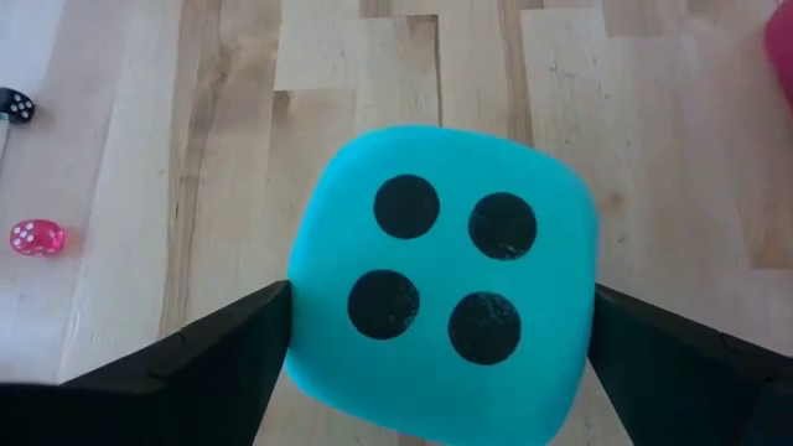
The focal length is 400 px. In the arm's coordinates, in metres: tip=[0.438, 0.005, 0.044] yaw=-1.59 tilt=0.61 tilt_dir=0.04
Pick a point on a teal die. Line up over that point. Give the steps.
Teal die: at (440, 285)
Where the gripper would land: (436, 296)
Gap right in the picture ≈ 0.001 m
Gap up in the picture ≈ 0.001 m
Picture right, in the arm's axes = (cos(yaw), sin(yaw)) = (cos(-1.59), sin(-1.59)) = (-0.019, -1.000)
Picture up, in the arm's axes = (-sin(yaw), cos(yaw)) = (1.000, -0.019)
Move = gap right × picture right + gap up × picture up = 0.001 × (-0.019, -1.000) + 0.001 × (1.000, -0.019) = (0.001, -0.001) m
New position = tip + move = (0.438, 0.005) + (0.001, -0.001) = (0.439, 0.004) m
Length of the move = √(0.001² + (-0.001)²) = 0.001 m
Lined up to begin with (within 0.02 m)? 0.001 < 0.02, so yes
